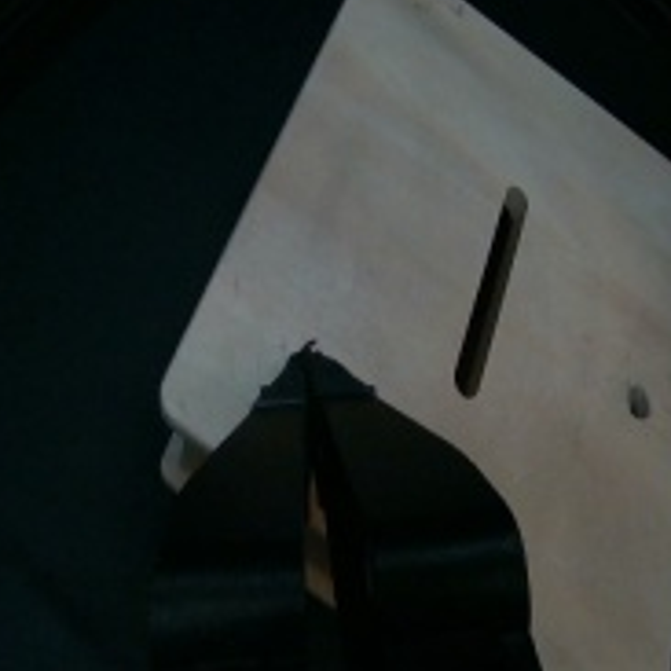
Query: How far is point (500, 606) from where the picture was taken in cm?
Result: 7.5
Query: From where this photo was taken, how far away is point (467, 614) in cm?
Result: 7.5
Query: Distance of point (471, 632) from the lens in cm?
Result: 7.5
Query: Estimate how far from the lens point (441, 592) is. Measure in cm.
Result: 7.5
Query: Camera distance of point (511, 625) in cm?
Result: 7.6
